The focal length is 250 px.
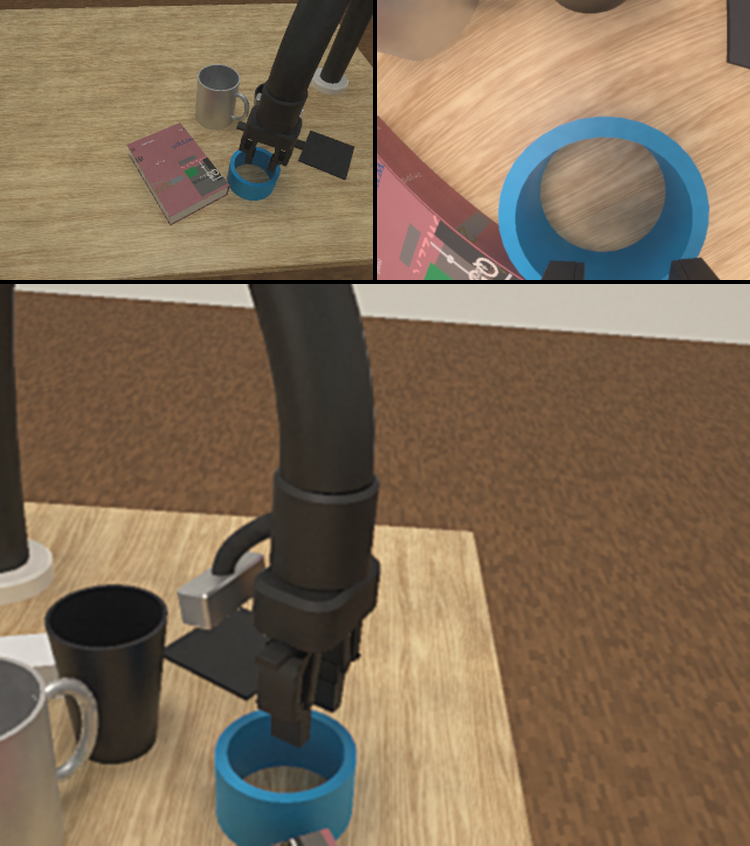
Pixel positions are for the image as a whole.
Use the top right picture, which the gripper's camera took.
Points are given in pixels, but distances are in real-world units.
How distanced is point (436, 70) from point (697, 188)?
17.0 centimetres

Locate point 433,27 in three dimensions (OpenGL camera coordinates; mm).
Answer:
(-78, 66, -124)

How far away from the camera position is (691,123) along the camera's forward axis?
5.21 inches

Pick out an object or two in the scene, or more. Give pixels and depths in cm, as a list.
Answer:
- mug (400, 1): 9.0 cm
- book (418, 236): 12.8 cm

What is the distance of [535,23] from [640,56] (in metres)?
0.066

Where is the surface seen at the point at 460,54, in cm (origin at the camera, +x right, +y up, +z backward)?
(-6.9, 5.7, -15.0)

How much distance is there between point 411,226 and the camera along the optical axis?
0.128 metres

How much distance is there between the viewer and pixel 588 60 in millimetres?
139

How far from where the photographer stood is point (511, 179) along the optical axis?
100 mm

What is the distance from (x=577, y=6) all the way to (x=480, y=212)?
0.139 meters

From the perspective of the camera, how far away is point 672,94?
0.133 meters

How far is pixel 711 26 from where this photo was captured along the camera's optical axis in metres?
0.126

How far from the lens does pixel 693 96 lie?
13.1 centimetres

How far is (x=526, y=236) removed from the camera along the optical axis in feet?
0.367
